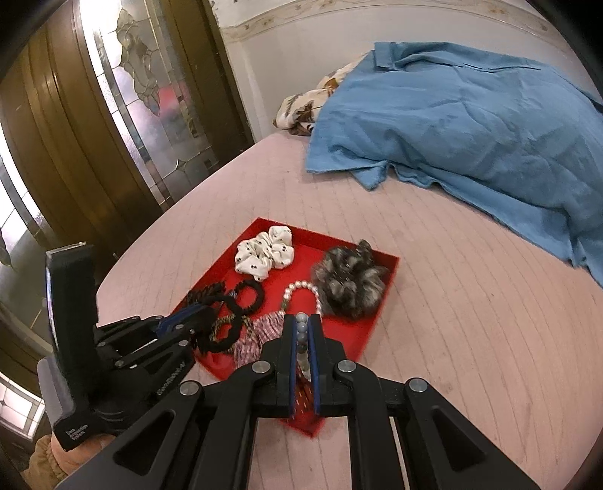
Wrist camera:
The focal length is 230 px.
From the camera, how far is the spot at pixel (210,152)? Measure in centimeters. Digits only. 93.8
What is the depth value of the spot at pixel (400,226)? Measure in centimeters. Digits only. 36.4
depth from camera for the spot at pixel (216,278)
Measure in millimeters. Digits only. 335
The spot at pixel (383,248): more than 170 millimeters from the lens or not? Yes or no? yes
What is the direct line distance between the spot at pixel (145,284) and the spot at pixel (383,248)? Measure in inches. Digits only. 17.3
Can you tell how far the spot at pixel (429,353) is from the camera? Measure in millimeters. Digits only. 224
